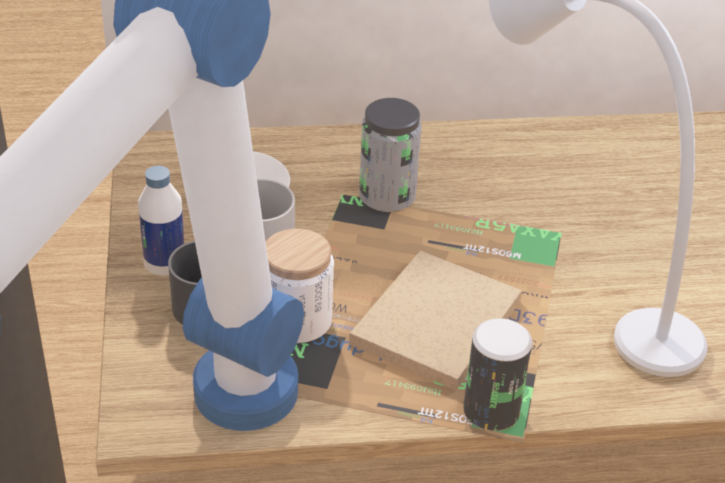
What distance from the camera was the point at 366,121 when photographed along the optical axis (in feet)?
5.463

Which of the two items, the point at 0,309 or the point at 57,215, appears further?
the point at 0,309

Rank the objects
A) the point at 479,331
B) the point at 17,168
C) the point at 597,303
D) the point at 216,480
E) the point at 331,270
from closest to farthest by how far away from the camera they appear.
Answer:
the point at 17,168, the point at 479,331, the point at 331,270, the point at 597,303, the point at 216,480

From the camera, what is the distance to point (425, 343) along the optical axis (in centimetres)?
151.2

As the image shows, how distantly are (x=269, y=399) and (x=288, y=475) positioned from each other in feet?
3.670

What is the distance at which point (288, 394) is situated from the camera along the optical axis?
1.421 meters

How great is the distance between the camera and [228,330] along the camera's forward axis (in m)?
1.344

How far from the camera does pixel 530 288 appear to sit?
162.5cm

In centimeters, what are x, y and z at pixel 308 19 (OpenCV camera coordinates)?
(-8.2, -33.8, 190.5)

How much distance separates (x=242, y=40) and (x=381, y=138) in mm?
599

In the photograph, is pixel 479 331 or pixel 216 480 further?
pixel 216 480

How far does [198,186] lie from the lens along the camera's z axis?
118.9 cm

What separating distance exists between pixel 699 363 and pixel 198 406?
60.3 cm

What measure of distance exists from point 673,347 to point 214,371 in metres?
0.557

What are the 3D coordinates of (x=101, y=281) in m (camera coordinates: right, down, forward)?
(-0.607, 0.092, 2.911)

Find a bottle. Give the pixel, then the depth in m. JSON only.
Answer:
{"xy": [159, 220], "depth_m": 1.561}

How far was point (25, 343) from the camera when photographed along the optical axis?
195.0cm

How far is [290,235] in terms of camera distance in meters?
1.506

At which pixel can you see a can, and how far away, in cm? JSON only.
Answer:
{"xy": [497, 374], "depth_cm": 137.1}
